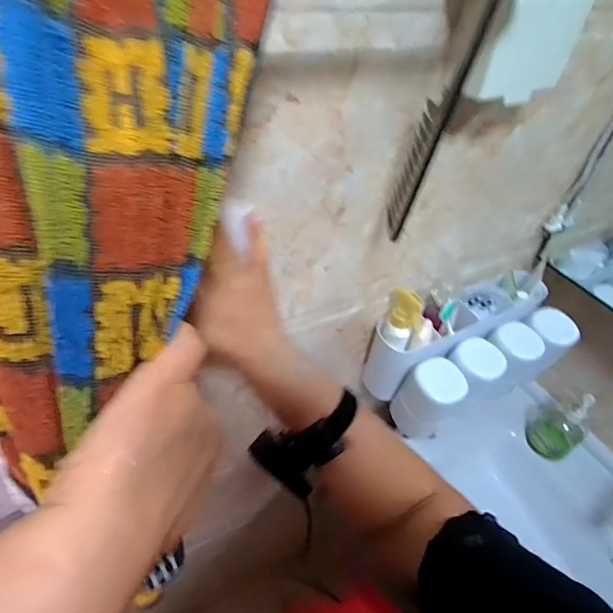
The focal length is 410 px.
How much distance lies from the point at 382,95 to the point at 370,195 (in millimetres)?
94

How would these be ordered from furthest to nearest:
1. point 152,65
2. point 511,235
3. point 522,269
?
point 522,269 > point 511,235 > point 152,65

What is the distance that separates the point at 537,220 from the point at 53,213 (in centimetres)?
61.0

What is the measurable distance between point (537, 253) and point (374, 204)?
0.355 m

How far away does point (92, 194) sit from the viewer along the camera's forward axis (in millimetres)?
174

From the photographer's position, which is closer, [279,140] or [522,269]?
[279,140]

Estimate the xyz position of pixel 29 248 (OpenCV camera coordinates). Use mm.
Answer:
(-114, -24, 167)

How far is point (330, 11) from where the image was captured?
0.910 ft

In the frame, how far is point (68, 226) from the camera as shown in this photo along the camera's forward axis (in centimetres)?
16.8

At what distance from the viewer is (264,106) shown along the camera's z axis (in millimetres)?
297

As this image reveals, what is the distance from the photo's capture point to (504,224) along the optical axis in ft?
1.803

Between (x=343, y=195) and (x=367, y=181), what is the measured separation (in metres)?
0.027

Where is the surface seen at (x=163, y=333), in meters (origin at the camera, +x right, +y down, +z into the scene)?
(-0.073, 0.014, 0.207)

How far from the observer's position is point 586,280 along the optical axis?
62.2cm

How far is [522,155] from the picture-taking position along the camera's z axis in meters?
0.478

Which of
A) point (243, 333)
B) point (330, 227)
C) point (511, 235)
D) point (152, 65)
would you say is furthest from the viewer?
point (511, 235)

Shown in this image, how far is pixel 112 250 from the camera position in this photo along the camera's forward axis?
0.179m

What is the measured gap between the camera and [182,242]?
193 millimetres

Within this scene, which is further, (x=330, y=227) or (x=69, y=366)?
(x=330, y=227)

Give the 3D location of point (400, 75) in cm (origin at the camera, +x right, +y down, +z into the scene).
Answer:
(7.8, -19.1, 33.5)

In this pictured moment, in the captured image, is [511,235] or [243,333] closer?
[243,333]

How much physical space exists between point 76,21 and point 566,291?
0.782 metres

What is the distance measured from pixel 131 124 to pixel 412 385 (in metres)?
0.439
